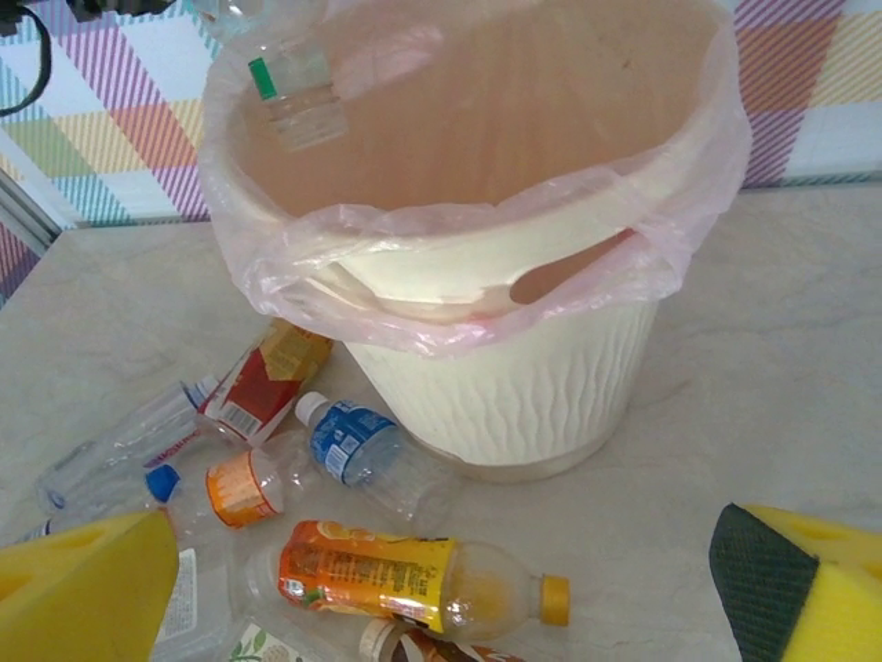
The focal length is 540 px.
If the two objects were slid sideways until they lined up along the camera's line of sight, which would be blocked from view, the pink liner at (452, 333) or the orange-labelled bottle at (400, 573)?
Answer:
the orange-labelled bottle
To stretch a string straight from the camera to one object, which needs the longer string, the pink liner at (452, 333) or the blue-labelled bottle at (359, 448)?
Answer:
the blue-labelled bottle
